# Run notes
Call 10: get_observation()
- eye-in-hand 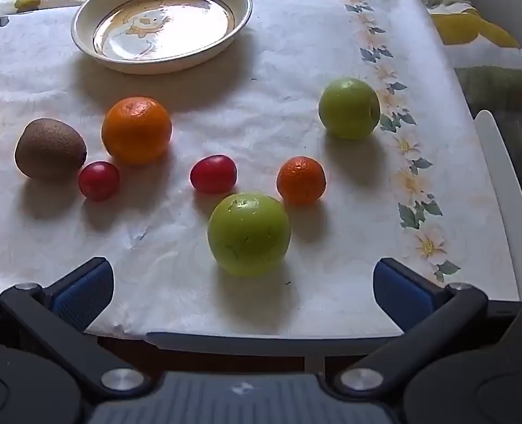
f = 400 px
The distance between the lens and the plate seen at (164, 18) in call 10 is 40.9 centimetres.
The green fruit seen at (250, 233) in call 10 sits 24.2 centimetres from the camera.
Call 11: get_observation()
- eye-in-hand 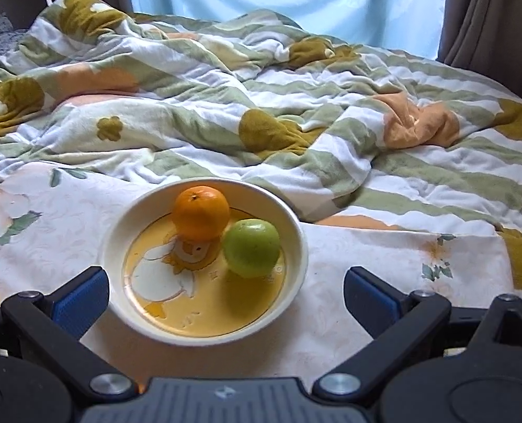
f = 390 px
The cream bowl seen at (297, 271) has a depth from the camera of 33.9 centimetres.
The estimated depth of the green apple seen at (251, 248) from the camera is 33.9 centimetres.
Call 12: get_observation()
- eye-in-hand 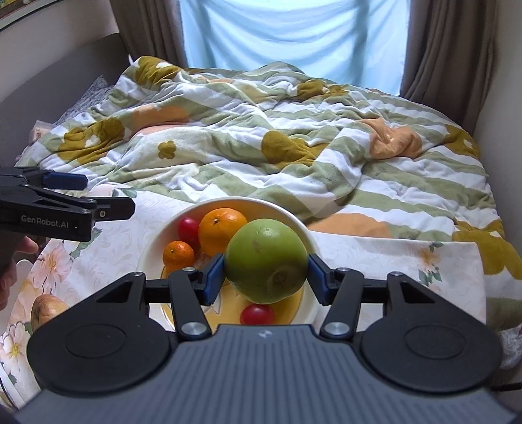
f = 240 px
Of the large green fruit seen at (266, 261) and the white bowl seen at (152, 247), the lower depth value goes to the large green fruit.
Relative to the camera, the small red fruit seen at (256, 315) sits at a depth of 20.0 centimetres.
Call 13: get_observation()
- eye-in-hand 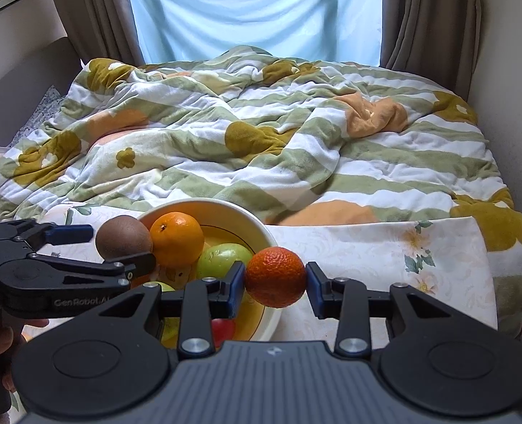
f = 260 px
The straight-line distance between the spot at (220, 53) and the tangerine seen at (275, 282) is 142.4 centimetres.
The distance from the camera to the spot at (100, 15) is 89.8 centimetres.
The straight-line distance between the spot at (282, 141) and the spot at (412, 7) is 84.5 centimetres.
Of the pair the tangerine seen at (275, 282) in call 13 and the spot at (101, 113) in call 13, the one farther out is the spot at (101, 113) in call 13.
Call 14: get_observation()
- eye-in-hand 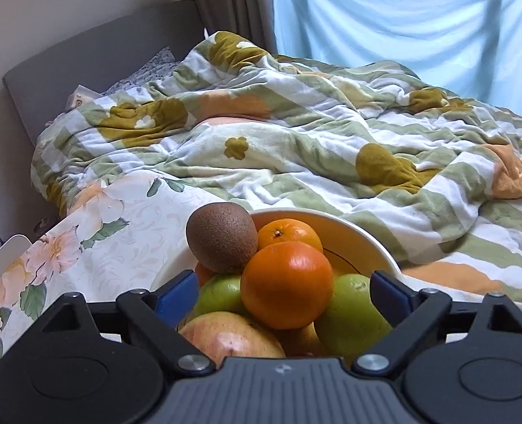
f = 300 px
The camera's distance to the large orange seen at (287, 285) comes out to 16.1 centimetres.
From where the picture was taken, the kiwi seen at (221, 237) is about 20.9 centimetres away.
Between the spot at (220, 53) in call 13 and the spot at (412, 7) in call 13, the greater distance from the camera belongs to the spot at (220, 53) in call 13.
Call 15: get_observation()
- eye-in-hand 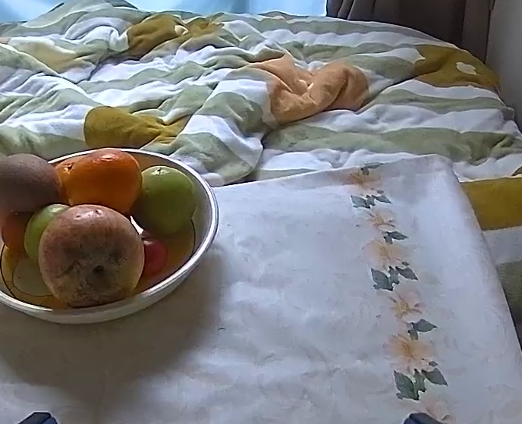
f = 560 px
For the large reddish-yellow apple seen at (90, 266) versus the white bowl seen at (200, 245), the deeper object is the white bowl.
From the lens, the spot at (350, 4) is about 144.8 centimetres away.
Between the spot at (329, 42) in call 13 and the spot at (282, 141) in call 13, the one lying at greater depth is the spot at (329, 42) in call 13.
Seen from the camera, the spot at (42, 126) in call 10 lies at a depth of 28.2 centimetres.
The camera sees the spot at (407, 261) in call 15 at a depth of 43.6 centimetres.
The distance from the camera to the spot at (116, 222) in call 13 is 22.1 centimetres.
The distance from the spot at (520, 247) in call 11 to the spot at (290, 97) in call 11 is 63.6 centimetres.
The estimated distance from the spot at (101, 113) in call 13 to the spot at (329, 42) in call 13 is 106.4 centimetres.
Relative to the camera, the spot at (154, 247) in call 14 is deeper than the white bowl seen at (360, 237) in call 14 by 7.2 centimetres.
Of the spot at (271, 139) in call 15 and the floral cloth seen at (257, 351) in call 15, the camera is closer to the floral cloth seen at (257, 351) in call 15.
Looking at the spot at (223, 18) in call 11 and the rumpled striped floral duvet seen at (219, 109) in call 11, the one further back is the spot at (223, 18) in call 11.
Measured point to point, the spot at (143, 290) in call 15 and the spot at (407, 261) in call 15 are 20.4 centimetres apart.
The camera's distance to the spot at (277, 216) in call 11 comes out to 39.5 centimetres.
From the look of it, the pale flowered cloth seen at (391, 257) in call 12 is 26.3 centimetres from the camera.
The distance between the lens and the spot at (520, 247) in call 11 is 51.6 centimetres.
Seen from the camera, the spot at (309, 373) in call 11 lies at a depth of 30.5 centimetres.
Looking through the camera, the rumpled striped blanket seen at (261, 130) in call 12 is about 66.9 centimetres away.
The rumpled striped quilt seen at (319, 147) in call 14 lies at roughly 66.0 centimetres from the camera.
